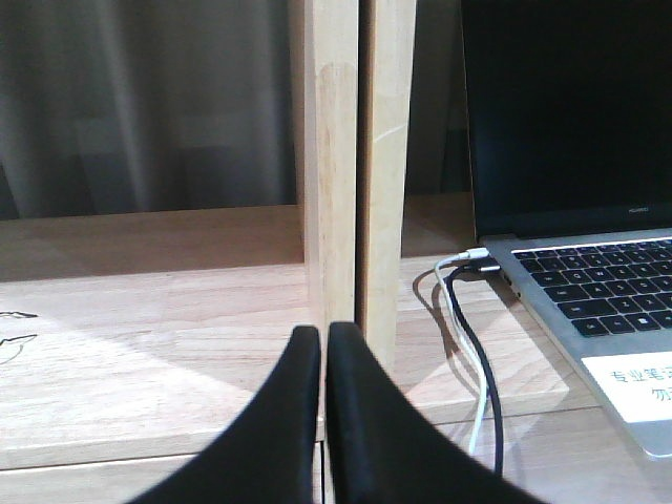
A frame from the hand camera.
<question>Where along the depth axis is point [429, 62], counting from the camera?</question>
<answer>568 mm</answer>
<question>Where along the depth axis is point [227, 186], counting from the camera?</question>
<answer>630 mm</answer>
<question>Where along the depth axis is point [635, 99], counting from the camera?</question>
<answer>461 mm</answer>
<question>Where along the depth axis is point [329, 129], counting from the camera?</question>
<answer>219 mm</answer>
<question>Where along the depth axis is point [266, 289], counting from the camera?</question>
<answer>410 mm</answer>
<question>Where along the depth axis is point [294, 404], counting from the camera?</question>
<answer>82 mm</answer>
